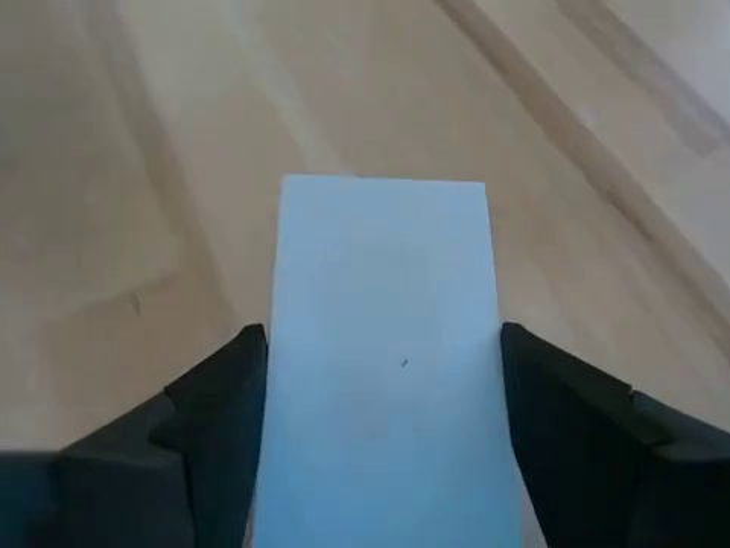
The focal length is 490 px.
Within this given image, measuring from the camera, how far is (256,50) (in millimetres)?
165

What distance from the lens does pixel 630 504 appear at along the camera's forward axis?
65 millimetres

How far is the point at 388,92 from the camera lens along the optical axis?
0.161 metres

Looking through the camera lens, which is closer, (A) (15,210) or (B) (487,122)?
(A) (15,210)

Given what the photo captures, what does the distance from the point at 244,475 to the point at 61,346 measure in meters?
0.069

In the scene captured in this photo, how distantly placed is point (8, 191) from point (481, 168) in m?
0.139

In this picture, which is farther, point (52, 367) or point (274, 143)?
point (274, 143)

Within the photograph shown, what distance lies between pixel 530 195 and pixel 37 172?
0.478 feet

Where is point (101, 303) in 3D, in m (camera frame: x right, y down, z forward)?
(-0.069, 0.008, 0.123)

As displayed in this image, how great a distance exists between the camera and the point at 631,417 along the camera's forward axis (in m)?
0.068

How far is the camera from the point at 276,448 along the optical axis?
123 millimetres

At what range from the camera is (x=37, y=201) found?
0.440 feet

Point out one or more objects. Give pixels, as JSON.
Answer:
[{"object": "white strip", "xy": [382, 350]}]

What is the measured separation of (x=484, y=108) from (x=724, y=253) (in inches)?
3.20

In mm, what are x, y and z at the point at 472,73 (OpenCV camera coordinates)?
(36, -67, 168)

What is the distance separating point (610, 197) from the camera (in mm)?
150

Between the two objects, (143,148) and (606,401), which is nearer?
(606,401)

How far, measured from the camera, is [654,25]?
0.184 metres
